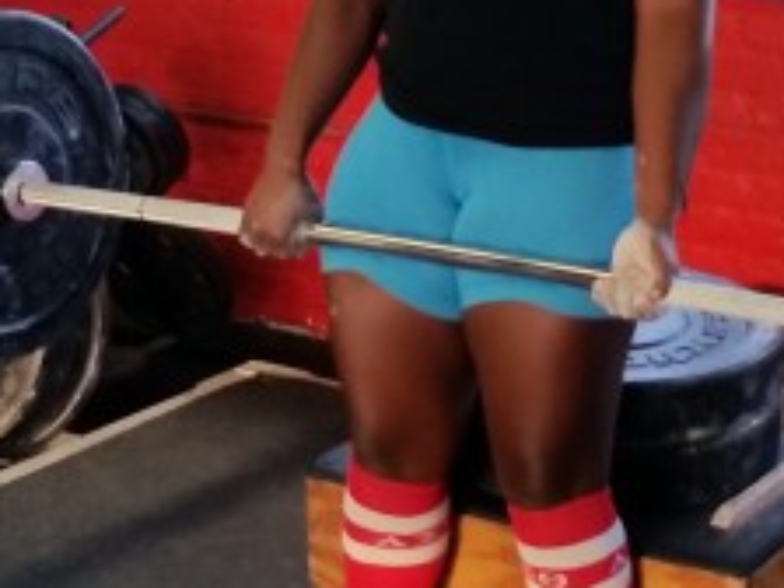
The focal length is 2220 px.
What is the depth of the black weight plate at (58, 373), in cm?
318.5
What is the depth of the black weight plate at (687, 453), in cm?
222.9
